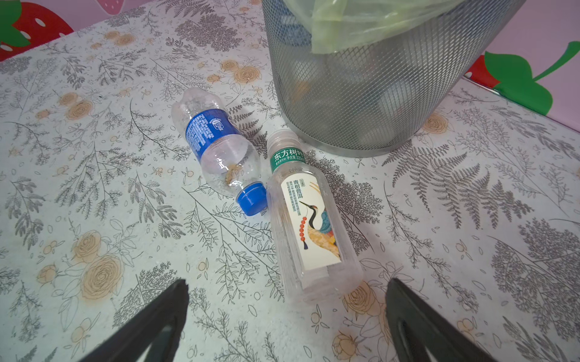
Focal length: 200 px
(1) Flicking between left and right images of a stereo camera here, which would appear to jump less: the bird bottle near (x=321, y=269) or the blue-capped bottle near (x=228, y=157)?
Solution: the blue-capped bottle
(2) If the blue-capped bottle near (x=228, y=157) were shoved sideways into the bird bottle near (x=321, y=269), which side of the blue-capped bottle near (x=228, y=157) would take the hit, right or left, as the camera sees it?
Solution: right
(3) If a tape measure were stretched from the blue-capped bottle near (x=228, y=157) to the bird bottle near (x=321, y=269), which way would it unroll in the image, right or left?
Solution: right
